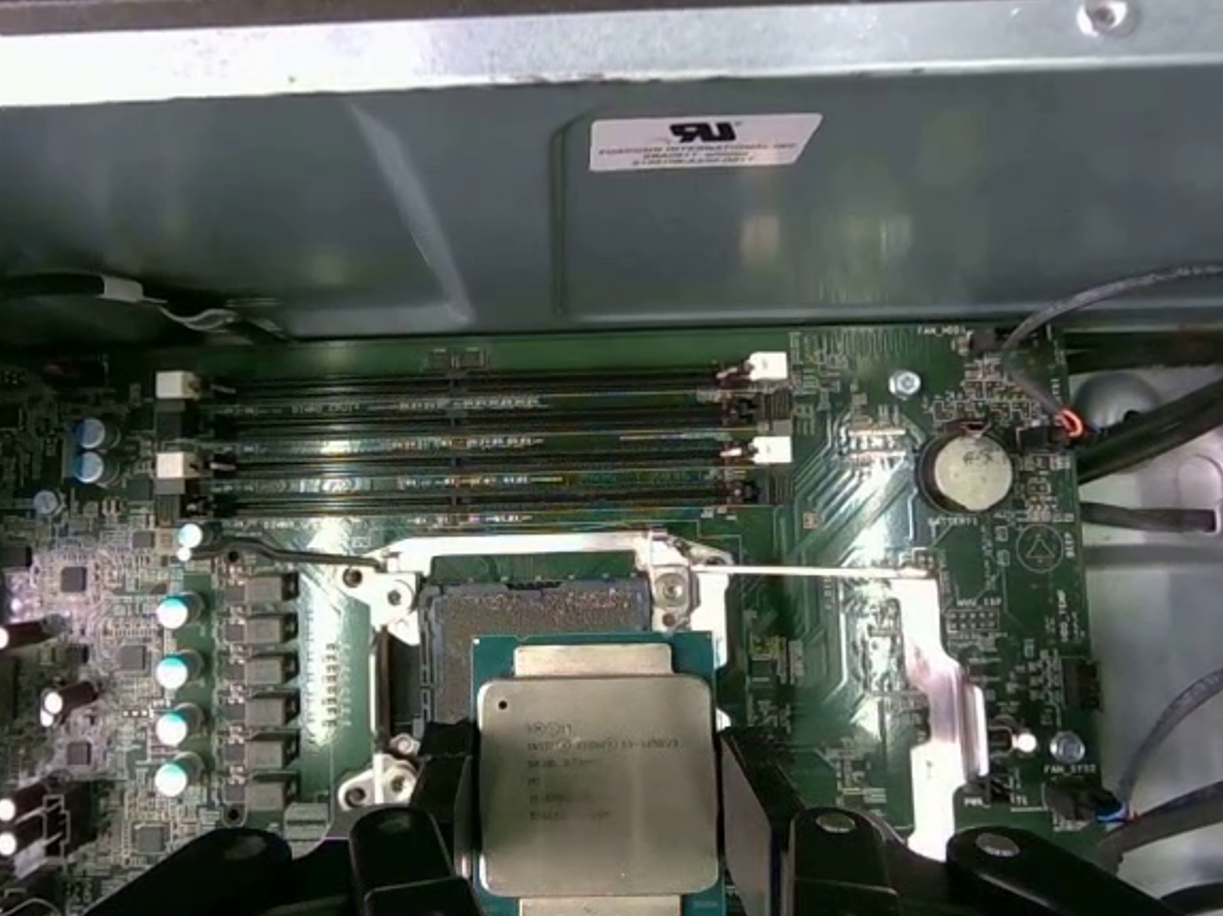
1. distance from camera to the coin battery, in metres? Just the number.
0.21
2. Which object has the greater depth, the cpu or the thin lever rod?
thin lever rod
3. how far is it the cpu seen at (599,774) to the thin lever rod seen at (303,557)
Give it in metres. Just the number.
0.11
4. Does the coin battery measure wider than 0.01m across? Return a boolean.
true
